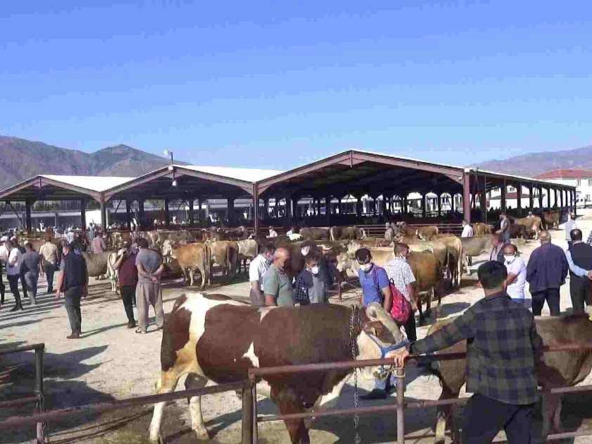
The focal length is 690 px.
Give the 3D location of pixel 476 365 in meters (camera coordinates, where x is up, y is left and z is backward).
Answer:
(-0.97, -1.21, -4.69)

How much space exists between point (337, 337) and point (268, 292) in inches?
98.5

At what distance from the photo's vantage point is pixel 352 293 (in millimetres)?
18528

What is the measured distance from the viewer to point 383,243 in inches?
885

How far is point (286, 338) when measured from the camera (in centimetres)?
635

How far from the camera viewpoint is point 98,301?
19.1m

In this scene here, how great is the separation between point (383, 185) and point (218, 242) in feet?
86.5

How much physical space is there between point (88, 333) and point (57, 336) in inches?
24.6

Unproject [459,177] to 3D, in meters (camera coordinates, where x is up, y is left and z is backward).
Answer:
(1.98, -7.21, -30.73)

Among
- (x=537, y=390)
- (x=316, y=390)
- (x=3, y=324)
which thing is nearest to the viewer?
(x=537, y=390)

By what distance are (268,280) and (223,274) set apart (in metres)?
16.5

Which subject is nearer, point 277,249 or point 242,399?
point 242,399

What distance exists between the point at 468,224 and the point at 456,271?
8.50 meters

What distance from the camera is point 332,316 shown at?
633cm

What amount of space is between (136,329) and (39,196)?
117 ft

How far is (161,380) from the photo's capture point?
24.0ft

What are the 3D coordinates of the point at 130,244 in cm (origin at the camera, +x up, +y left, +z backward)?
(-79, 586, -2405)

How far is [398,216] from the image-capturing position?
48.7 metres

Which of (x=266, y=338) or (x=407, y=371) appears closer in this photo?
(x=266, y=338)

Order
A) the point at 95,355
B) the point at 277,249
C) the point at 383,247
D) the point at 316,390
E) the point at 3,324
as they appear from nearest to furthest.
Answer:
the point at 316,390 → the point at 277,249 → the point at 95,355 → the point at 3,324 → the point at 383,247

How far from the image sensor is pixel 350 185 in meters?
46.8

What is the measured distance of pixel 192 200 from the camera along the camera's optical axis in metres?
54.2

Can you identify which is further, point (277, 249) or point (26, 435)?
point (277, 249)
